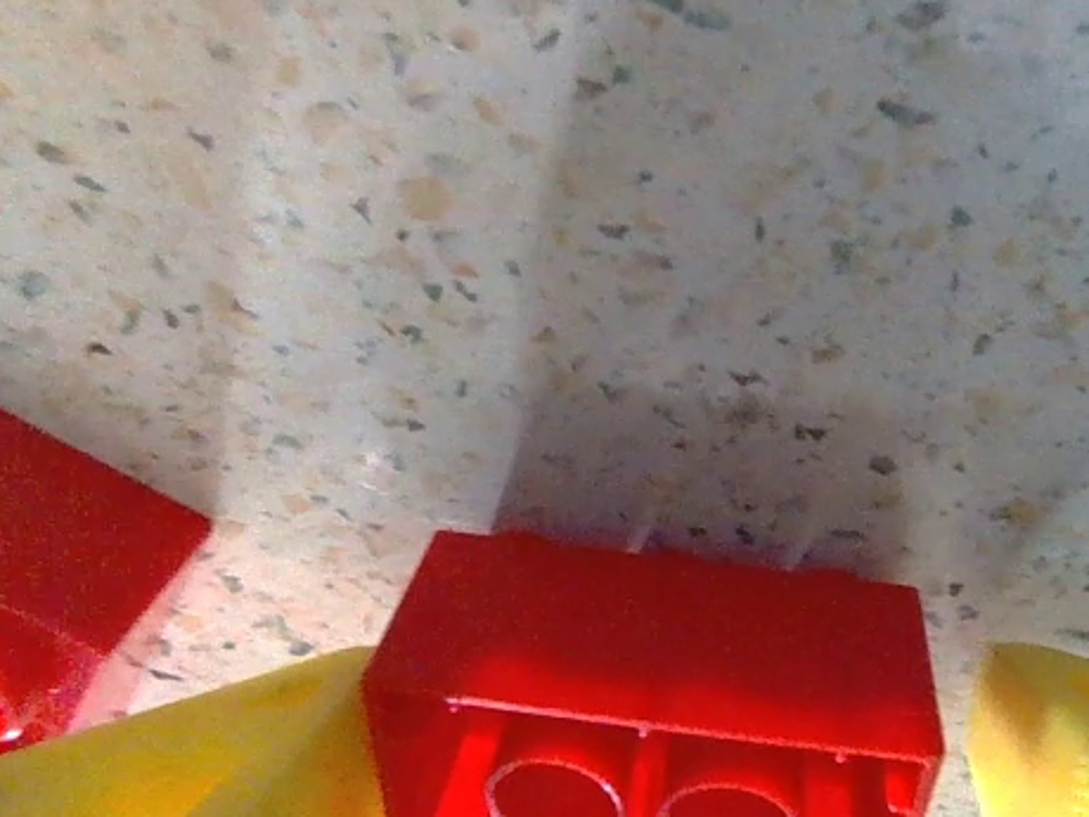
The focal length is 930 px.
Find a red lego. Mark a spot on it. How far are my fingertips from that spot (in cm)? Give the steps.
Where the fingertips would meet: at (687, 692), depth ≈ 9.3 cm
Red lego: at (751, 789), depth ≈ 8.4 cm
Forward = object depth - fingertip depth = 8.4 - 9.3 = -0.9 cm
Right of the fingertips ≈ 0.6 cm
Down from the fingertips ≈ 0.5 cm
Distance = √(forward² + right² + down²) = √((-0.9)² + 0.6² + 0.5²) = 1.2 cm
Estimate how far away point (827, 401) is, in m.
0.085
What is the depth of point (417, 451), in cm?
9.4
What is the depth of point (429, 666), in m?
0.080
